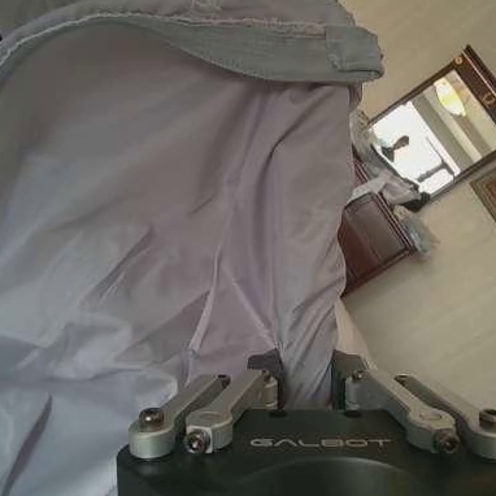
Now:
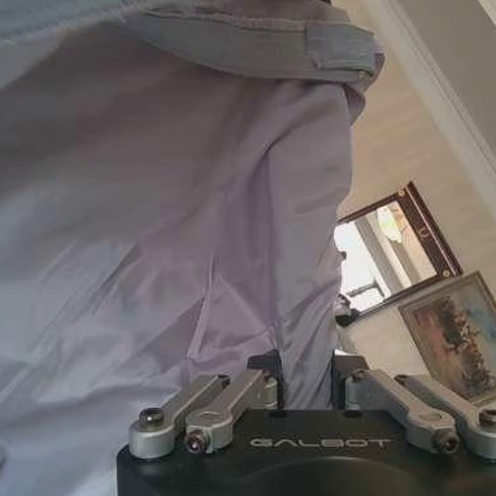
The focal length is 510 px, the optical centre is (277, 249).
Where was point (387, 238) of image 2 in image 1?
[449, 112]
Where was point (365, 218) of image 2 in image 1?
[423, 96]
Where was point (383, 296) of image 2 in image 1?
[453, 174]
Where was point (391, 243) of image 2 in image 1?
[454, 117]
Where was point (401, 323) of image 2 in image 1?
[475, 199]
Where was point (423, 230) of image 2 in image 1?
[488, 96]
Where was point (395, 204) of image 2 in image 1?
[453, 74]
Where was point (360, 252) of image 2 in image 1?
[422, 133]
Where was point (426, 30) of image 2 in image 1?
out of view
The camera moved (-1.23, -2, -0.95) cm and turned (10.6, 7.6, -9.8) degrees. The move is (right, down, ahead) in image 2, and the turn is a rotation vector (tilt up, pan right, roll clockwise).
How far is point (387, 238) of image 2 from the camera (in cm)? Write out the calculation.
In image 1: (449, 112)
Lens distortion: small
Without the rotation = (449, 112) rotated by (-10.6, -7.6, 9.8) degrees = (385, 236)
Disparity in x = 385 - 387 = -2 px, too small to triangulate
Estimated depth ≈ 367.7 cm
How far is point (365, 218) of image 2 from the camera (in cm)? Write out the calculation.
In image 1: (423, 96)
Lens distortion: small
Without the rotation = (423, 96) rotated by (-10.6, -7.6, 9.8) degrees = (363, 217)
Disparity in x = 363 - 365 = -2 px, too small to triangulate
Estimated depth ≈ 373.1 cm
